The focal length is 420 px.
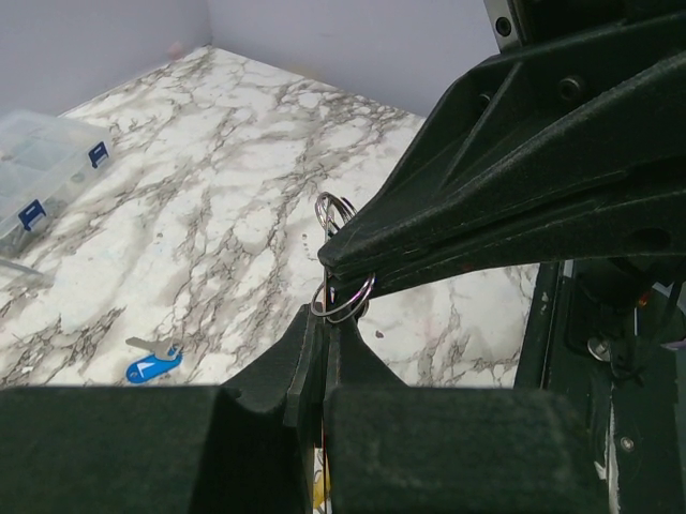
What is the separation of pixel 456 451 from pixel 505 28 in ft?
0.451

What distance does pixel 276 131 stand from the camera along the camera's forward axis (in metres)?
0.655

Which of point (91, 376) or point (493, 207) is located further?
point (91, 376)

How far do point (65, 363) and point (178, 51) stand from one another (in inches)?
25.56

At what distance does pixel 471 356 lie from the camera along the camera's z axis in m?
0.427

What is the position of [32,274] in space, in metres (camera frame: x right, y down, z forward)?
(-0.324, 0.013, 0.429)

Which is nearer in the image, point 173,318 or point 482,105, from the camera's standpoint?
point 482,105

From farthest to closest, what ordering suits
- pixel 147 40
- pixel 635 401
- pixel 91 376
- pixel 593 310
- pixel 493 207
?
pixel 147 40 > pixel 593 310 > pixel 635 401 > pixel 91 376 > pixel 493 207

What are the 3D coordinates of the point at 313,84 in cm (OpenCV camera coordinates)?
(-6.1, -32.9, 77.3)

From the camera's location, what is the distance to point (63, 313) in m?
0.404

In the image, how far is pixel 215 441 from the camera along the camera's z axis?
3.5 cm

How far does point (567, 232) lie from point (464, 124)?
0.054 meters

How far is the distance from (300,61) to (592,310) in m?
0.664

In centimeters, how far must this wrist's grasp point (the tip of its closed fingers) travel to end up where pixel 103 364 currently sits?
31.8

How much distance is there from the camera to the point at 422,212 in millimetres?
107

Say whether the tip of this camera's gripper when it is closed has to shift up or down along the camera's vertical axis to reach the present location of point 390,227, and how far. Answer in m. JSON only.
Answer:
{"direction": "up", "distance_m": 0.028}

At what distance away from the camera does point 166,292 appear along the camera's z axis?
17.08 inches

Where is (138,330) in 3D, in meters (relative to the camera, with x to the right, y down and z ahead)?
(-0.200, 0.066, 0.402)

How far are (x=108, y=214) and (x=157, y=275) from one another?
11.9 cm

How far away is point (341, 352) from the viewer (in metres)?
0.096

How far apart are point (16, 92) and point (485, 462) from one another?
0.745 metres

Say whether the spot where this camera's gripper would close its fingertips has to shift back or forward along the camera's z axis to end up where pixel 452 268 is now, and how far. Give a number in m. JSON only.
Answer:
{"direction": "back", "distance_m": 0.038}

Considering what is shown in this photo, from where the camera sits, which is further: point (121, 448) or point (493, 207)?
point (493, 207)

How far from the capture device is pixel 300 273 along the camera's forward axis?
47.1 cm

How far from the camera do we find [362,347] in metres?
0.100

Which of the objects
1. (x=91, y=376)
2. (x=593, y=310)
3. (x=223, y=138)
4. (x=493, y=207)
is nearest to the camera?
(x=493, y=207)

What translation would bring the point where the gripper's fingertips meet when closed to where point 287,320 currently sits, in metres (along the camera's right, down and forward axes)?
(-0.053, 0.041, 0.280)
